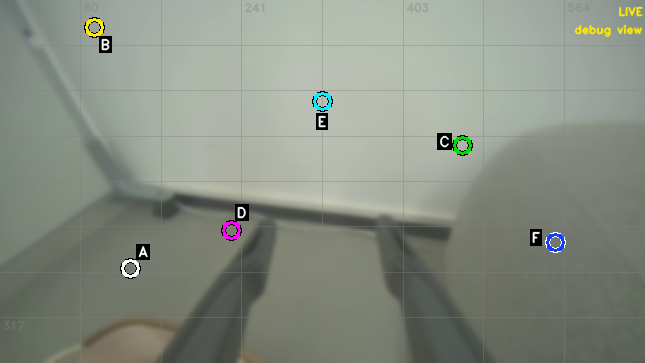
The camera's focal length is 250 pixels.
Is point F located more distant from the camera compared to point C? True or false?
False
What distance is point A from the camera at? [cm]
61.4 centimetres
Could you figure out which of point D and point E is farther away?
Point D
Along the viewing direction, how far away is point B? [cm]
52.3 centimetres
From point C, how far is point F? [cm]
33.9 centimetres
